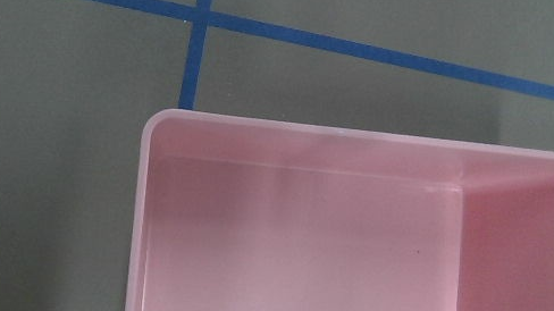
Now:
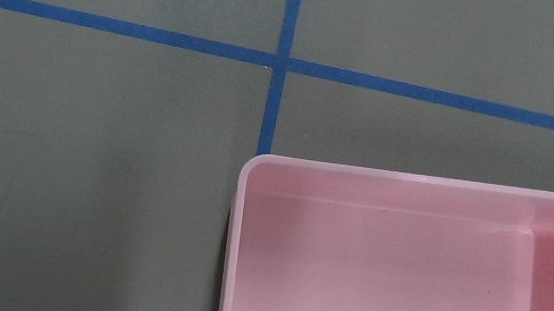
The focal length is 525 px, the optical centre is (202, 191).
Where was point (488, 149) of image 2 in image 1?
[417, 106]
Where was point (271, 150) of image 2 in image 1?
[193, 111]
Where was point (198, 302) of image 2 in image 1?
[117, 274]
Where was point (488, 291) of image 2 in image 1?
[418, 251]
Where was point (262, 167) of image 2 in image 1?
[167, 123]
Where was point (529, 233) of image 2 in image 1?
[457, 189]
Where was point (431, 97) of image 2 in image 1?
[359, 52]
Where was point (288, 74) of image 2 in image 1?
[209, 29]
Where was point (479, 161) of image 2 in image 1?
[408, 119]
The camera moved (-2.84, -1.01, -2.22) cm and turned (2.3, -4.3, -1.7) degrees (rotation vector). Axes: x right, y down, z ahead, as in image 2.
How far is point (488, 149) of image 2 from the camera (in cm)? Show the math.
In image 1: (417, 106)
Lens distortion: small
With the camera's turn undone = (417, 106) rotated by (-2.3, 4.3, 1.7) degrees = (465, 132)
Shift in x = 465 − 488 = -23 px
Pixels from centre = 465 − 202 = 263 px
Depth = (focal length × move right − pixels from centre × move ahead) / shift = (525 × (-2.84) − 263 × (-2.22)) / (-23) = (-1491 − (-583.86)) / (-23) = -907.14 / (-23) = 39.4 cm
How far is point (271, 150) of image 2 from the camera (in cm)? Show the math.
In image 1: (193, 111)
Lens distortion: small
With the camera's turn undone = (193, 111) rotated by (-2.3, 4.3, 1.7) degrees = (234, 133)
Shift in x = 234 − 271 = -37 px
Pixels from centre = 234 − 202 = 32 px
Depth = (focal length × move right − pixels from centre × move ahead) / shift = (525 × (-2.84) − 32 × (-2.22)) / (-37) = (-1491 − (-71.04)) / (-37) = -1419.96 / (-37) = 38.4 cm
